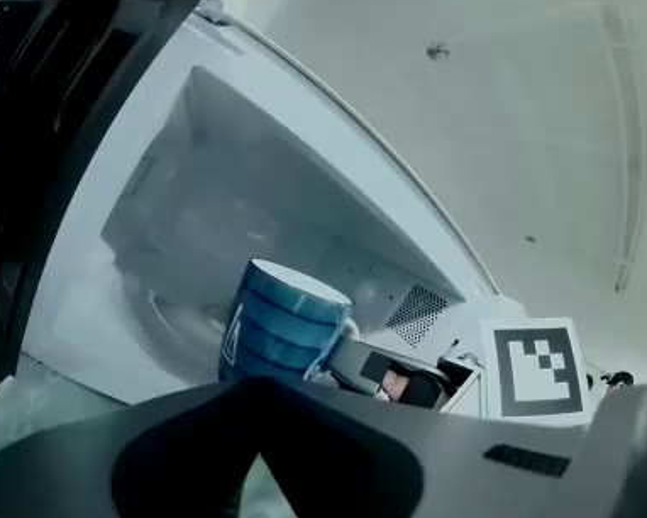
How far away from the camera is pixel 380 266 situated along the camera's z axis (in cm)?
34.3

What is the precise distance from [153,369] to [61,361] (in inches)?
2.52

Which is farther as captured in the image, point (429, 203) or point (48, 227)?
point (429, 203)

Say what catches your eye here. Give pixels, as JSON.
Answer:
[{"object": "cup", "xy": [283, 324]}]

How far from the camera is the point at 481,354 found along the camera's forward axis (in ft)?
0.816

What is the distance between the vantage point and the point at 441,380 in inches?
5.92

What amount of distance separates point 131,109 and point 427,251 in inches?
8.36

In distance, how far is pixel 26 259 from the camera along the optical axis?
6.6cm

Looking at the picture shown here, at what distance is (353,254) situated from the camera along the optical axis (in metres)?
0.394

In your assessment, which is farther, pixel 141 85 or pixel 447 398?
pixel 447 398

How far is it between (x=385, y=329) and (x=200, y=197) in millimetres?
317

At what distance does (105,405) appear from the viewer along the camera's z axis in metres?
0.122

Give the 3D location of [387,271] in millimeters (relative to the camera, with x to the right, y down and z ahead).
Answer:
(81, 16, 333)

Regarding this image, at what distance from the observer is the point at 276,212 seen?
41.4 centimetres

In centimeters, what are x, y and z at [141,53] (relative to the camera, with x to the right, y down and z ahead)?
(-6.7, -8.6, 6.9)

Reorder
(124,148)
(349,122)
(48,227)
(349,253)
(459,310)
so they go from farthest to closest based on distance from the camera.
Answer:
(349,253) → (459,310) → (349,122) → (124,148) → (48,227)

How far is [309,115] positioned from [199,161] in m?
0.272

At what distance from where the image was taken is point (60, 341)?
0.100 metres
